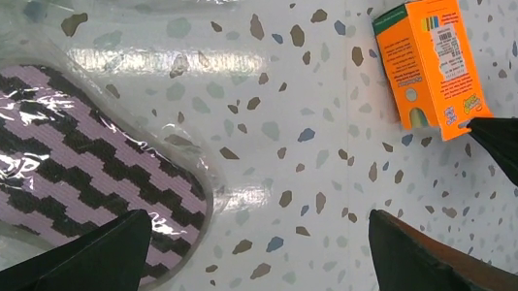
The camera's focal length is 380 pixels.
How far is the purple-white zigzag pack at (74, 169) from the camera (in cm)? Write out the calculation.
Physical size ≈ 7.5 cm
Opposite edges: (45, 239), (100, 112)
Size in the image = √((100 − 45)² + (239 − 112)²) = 138 px
Depth = focal length × physical size ÷ size in the image = 380 × 7.5 ÷ 138 = 20.7 cm
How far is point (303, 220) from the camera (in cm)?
35.5
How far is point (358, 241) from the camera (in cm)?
39.3
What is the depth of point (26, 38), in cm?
23.4
